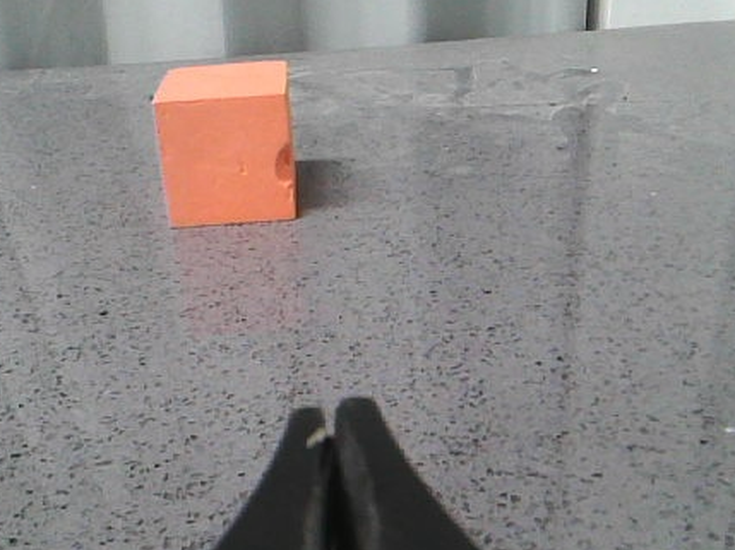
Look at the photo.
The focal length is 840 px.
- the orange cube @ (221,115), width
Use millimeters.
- 60 mm
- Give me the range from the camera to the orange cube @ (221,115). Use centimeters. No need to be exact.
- 38 cm
